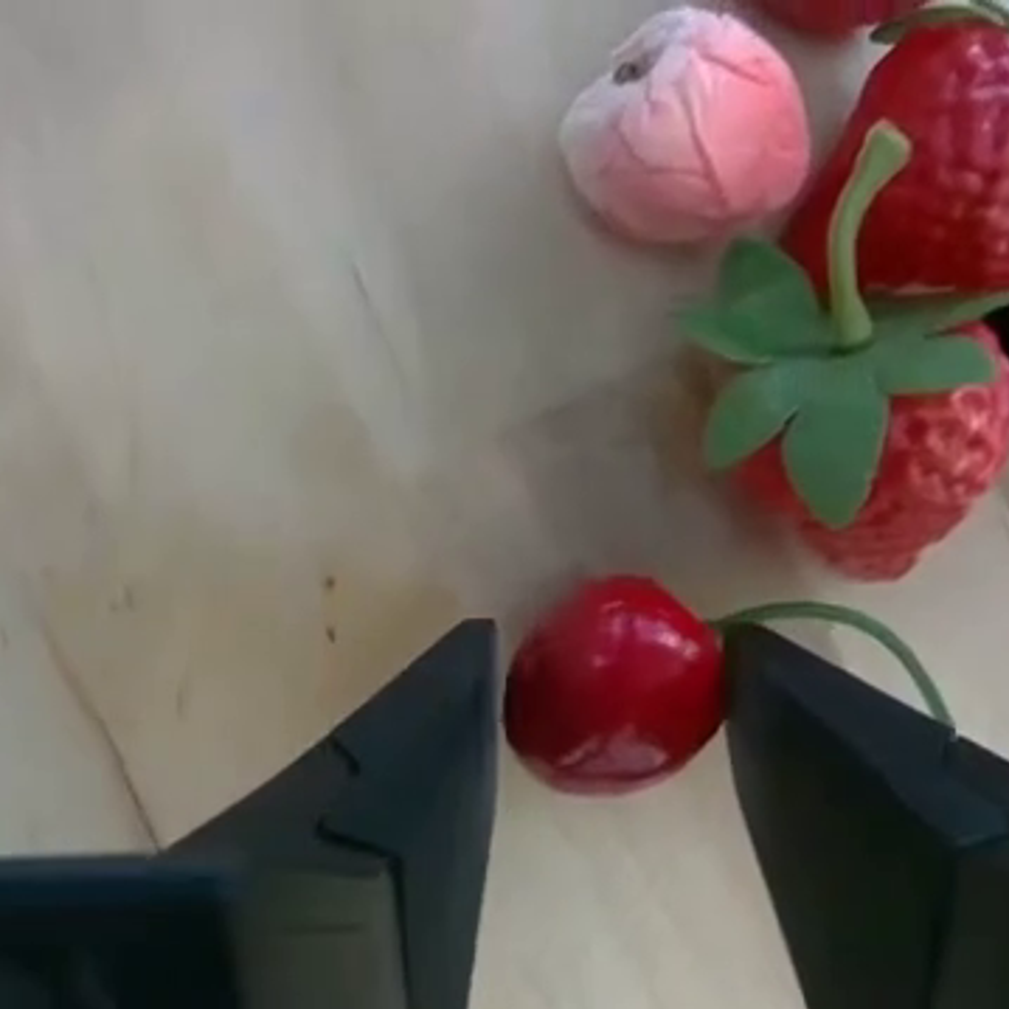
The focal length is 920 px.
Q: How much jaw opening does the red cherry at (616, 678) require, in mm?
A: I'd put it at 24 millimetres.
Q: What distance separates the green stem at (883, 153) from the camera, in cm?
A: Maybe 9.6 centimetres.
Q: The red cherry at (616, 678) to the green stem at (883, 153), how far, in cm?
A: About 6.3 centimetres apart.
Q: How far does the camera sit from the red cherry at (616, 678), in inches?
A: About 4.1 inches from the camera.
